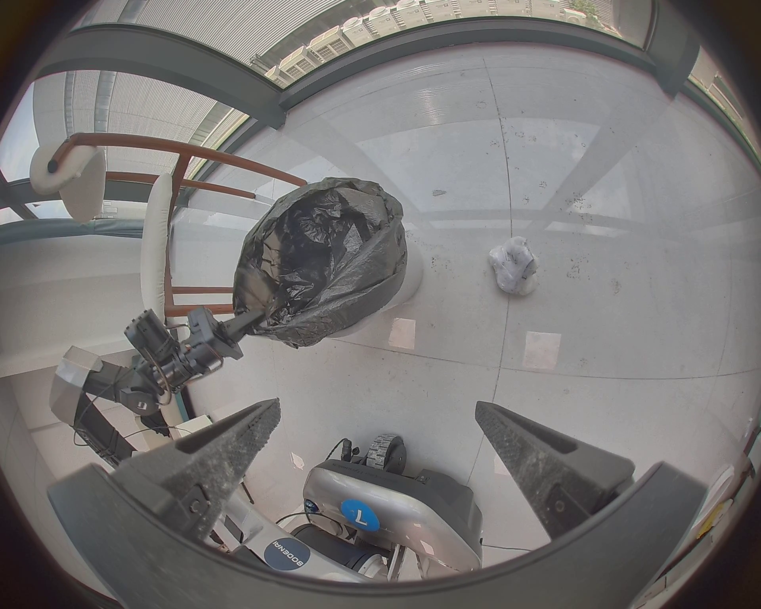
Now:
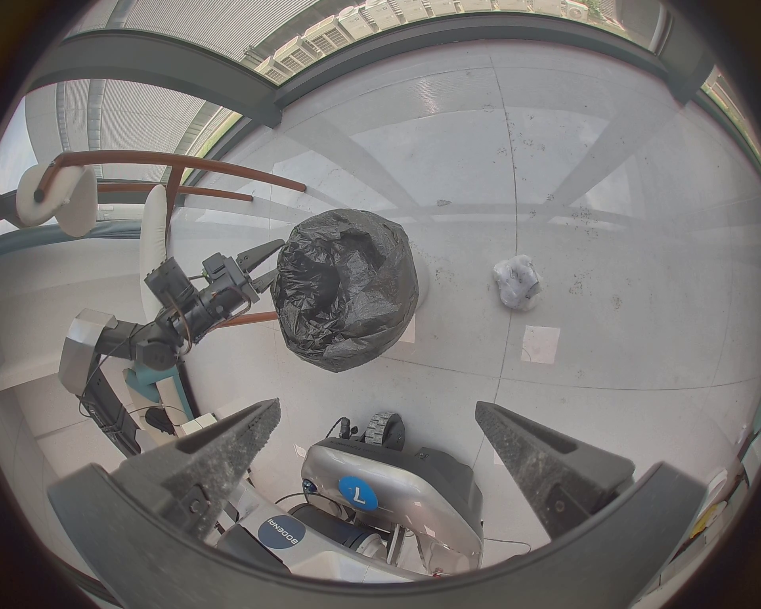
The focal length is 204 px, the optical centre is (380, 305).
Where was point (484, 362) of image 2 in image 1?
[483, 351]
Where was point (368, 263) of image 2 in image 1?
[363, 239]
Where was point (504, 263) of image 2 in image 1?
[500, 247]
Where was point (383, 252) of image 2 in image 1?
[377, 223]
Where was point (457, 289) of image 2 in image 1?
[454, 276]
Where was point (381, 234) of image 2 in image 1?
[374, 206]
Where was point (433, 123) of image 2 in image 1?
[428, 120]
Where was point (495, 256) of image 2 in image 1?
[490, 242]
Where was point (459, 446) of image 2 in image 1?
[458, 444]
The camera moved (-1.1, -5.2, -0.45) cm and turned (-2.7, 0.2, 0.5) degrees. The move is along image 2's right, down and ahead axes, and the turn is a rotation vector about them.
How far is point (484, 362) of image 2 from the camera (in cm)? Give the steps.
In image 1: (483, 351)
Lens distortion: too large to triangulate
Estimated depth ≈ 43.9 cm
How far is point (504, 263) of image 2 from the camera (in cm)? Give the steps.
In image 1: (500, 247)
Lens distortion: too large to triangulate
Estimated depth ≈ 37.3 cm
